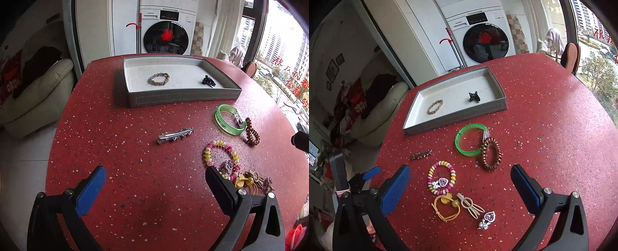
Report the depth value at the surface at (375,173).
(1) 22.6 centimetres
(2) 38.1 centimetres
(3) 13.5 centimetres
(4) 64.0 centimetres
Answer: (1)
Which one is farther, camera-wise: the cream rabbit clip at pixel (470,206) or the jewelled strawberry clip at pixel (487,220)?
(1) the cream rabbit clip
(2) the jewelled strawberry clip
Answer: (1)
The surface at (508,172): less than 10 centimetres from camera?
(1) No
(2) Yes
Answer: (1)
